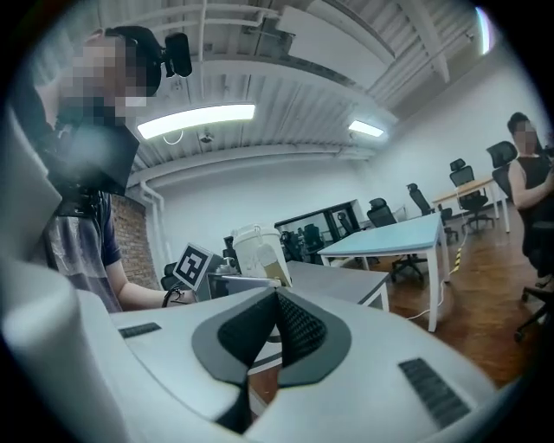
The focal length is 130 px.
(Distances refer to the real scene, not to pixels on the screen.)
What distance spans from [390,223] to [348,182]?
2.226 meters

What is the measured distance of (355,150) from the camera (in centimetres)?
265.7

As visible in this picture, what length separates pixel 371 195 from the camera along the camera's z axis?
3.403m

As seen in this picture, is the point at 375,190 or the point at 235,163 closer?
the point at 235,163

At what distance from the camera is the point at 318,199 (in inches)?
114.85

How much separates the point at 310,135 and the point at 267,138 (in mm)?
997

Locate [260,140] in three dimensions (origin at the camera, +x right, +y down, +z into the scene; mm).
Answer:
(-326, -1566, 2328)

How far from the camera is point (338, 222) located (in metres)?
3.265

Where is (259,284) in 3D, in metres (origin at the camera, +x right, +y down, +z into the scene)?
(-0.026, 0.091, 0.171)

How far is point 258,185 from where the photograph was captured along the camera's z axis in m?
2.568

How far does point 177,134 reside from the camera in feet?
4.802

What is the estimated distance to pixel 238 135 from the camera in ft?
6.588

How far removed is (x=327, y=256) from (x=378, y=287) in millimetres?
995

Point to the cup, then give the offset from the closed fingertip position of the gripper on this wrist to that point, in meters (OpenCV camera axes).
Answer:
(258, 251), offset (-0.023, -0.004, 0.090)

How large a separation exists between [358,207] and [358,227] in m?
0.608

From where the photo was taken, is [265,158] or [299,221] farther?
[299,221]

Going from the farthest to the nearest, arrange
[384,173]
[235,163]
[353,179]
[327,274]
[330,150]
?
[353,179] → [384,173] → [330,150] → [235,163] → [327,274]

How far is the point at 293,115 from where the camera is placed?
75.32 inches
